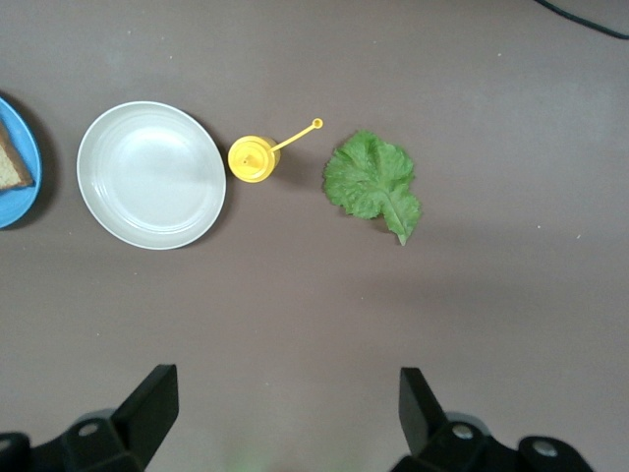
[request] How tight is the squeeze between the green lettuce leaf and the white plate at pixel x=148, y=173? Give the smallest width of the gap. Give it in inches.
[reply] 5
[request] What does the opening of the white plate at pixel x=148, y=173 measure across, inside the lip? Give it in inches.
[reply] 7
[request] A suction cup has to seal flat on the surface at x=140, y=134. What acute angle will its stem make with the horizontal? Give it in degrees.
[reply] 82
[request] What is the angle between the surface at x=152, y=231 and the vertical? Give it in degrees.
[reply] 66
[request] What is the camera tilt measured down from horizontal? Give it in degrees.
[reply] 75
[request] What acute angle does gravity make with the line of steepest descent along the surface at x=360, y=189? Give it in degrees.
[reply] 78
